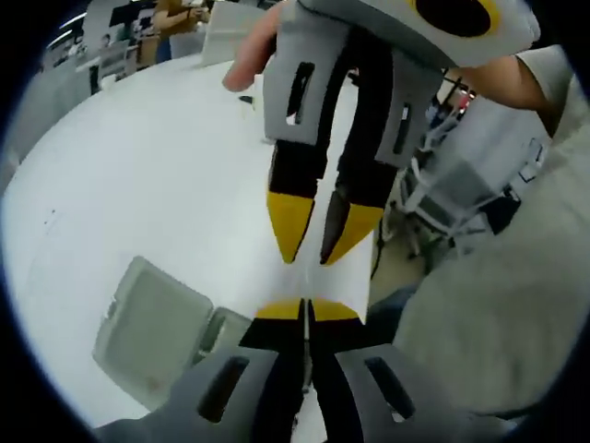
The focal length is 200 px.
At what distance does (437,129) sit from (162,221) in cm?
245.7

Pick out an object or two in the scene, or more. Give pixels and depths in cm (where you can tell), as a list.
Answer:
- thin clear divider (307,360)
- white table (139,175): 25.4 cm

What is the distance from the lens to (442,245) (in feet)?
4.47

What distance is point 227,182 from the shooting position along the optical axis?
0.31 metres

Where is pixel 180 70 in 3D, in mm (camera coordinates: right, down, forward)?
(-565, -660, 580)

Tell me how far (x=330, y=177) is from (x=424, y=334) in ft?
1.11

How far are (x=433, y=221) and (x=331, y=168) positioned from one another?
1057 millimetres

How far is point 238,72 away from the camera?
0.223ft

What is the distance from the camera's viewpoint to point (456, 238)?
115.7cm

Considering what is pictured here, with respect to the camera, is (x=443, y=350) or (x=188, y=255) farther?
(x=188, y=255)

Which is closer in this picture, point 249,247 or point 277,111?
point 277,111

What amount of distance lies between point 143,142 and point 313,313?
1.492 ft

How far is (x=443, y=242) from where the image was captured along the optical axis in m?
1.36

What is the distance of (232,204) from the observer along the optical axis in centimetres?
29.3

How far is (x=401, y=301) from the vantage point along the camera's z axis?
32.8 centimetres

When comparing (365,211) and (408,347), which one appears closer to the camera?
(365,211)

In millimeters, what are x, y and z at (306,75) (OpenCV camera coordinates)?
(1, -57, 66)

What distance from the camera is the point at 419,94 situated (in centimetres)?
6.8
